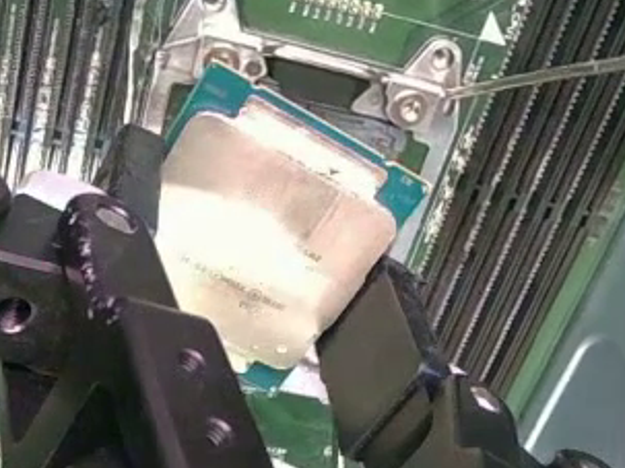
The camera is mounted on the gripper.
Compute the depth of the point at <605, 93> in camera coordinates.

21.2 centimetres

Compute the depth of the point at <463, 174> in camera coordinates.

21.9 centimetres

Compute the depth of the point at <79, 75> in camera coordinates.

19.2 centimetres

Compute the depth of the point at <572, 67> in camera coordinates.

20.4 centimetres

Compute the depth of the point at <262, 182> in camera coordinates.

14.8 centimetres

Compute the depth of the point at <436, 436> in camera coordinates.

11.3 centimetres

